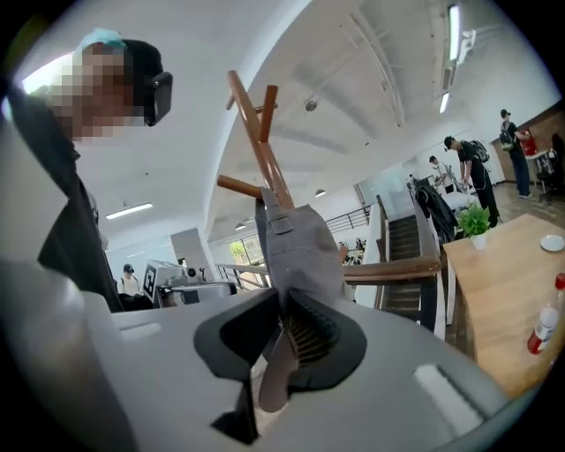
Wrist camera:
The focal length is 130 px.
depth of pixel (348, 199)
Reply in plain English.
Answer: The estimated depth of pixel (348, 199) from the camera is 6121 mm.
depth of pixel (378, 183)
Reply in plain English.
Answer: The estimated depth of pixel (378, 183) from the camera is 5395 mm.
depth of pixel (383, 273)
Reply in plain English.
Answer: The estimated depth of pixel (383, 273) from the camera is 465 mm.
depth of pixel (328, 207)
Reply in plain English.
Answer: The estimated depth of pixel (328, 207) from the camera is 6962 mm.
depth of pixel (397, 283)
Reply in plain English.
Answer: The estimated depth of pixel (397, 283) from the camera is 409 mm.
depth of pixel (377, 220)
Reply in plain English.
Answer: The estimated depth of pixel (377, 220) from the camera is 3975 mm.
